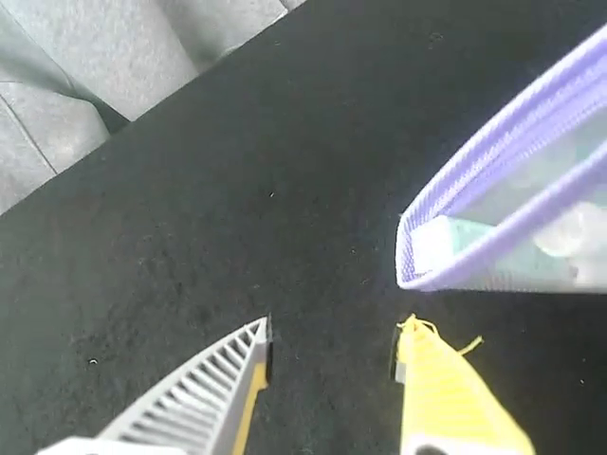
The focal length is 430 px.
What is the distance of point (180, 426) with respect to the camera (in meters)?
0.082

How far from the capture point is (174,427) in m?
0.082

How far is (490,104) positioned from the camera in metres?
0.287

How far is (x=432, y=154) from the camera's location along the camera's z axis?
290 millimetres

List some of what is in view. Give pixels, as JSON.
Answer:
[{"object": "stationery", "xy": [474, 237]}]

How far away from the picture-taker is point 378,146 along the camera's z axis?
315 mm
